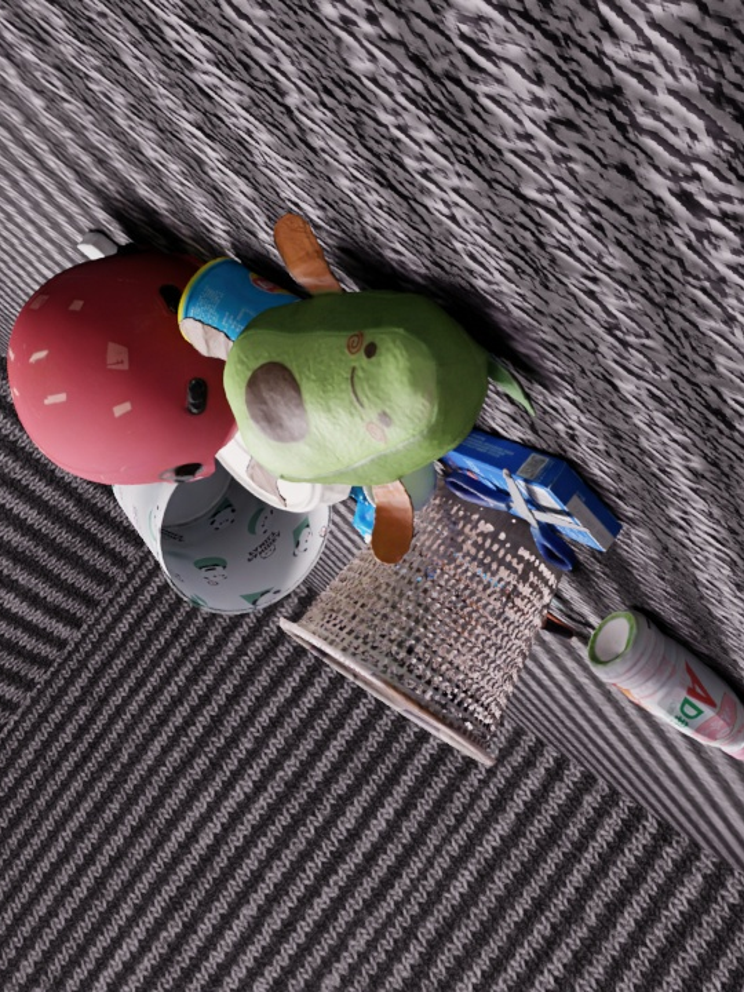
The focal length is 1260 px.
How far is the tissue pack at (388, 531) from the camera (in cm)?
147.3
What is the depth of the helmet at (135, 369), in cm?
105.7
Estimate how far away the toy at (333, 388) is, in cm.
79.5
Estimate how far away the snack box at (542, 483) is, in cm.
94.0
